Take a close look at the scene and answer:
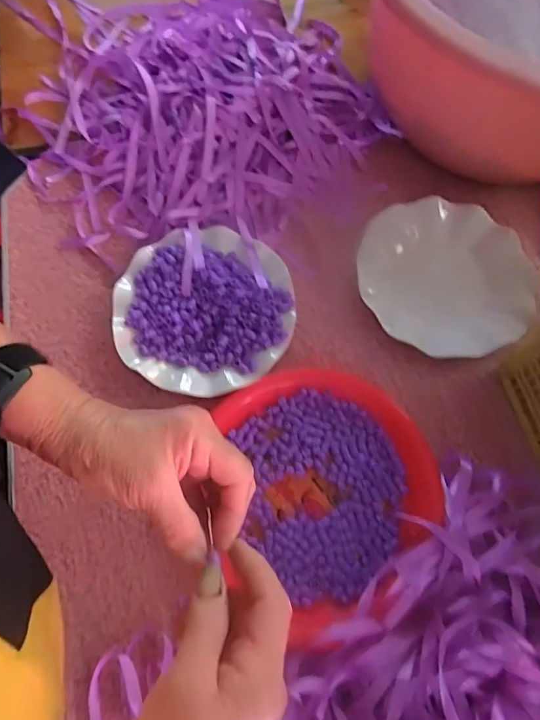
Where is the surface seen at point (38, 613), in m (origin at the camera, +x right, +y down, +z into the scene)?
(-0.134, 0.147, 0.270)

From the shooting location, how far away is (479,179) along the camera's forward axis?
562 mm

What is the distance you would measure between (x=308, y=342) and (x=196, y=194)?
8.35 inches

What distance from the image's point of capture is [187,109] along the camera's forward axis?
524 mm

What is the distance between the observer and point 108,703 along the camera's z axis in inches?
15.26

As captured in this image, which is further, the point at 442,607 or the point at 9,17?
the point at 9,17

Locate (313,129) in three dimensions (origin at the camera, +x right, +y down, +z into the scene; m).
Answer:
(0.051, -0.272, 0.545)

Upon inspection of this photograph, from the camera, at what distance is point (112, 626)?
16.00 inches

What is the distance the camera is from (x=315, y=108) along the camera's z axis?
57.4 centimetres

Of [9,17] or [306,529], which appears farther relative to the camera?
[9,17]

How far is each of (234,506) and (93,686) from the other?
238 mm

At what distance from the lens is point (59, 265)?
51.3cm

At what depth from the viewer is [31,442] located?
28.3 cm

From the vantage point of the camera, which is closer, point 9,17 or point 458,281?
point 458,281

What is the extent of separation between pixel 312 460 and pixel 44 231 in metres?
0.39

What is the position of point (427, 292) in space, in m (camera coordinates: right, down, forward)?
(0.179, -0.078, 0.533)

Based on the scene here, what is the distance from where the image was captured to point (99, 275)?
51.2cm

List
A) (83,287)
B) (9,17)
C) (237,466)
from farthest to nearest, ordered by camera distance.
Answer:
1. (9,17)
2. (83,287)
3. (237,466)

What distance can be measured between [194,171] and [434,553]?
46.6cm

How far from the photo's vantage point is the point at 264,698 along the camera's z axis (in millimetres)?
236

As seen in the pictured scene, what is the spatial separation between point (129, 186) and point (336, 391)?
1.098 feet

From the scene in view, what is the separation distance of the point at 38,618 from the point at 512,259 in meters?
0.55

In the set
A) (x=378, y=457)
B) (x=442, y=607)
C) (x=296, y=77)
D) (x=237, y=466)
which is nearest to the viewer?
(x=237, y=466)
